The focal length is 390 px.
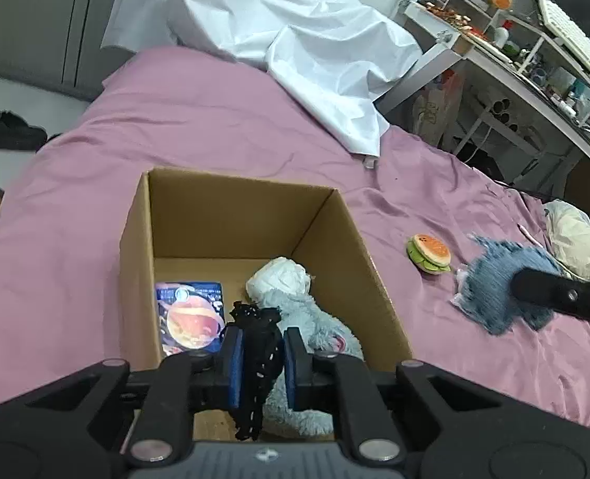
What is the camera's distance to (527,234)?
69.8 centimetres

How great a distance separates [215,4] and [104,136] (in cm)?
39.2

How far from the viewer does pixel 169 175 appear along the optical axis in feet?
0.85

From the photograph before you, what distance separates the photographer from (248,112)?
0.53 meters

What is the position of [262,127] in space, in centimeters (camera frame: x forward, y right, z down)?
(52.2, -4.4, -15.4)

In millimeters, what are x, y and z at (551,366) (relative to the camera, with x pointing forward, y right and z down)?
(438, 362, 175)

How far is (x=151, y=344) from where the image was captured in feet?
0.60

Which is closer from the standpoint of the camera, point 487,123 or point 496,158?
point 487,123

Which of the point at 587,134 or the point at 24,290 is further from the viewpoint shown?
the point at 587,134

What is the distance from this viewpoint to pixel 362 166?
0.57 m

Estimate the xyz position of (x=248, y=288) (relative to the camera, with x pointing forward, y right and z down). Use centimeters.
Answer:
(31.3, -3.8, 4.0)

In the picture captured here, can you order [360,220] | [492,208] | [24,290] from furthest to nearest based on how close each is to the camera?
[492,208]
[360,220]
[24,290]

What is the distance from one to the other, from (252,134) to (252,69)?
0.652 ft

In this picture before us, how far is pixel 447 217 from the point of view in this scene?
0.55 m

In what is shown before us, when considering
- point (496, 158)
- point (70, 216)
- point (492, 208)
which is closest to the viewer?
point (70, 216)

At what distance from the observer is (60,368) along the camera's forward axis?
218 millimetres

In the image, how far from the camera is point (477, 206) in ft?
2.15

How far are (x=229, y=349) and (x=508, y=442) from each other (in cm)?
8.5

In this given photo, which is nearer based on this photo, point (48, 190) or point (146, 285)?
point (146, 285)

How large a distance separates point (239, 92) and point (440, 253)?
370 mm

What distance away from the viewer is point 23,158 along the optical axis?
878mm

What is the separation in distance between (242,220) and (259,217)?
1.4 centimetres

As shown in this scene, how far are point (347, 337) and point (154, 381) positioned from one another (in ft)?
0.63
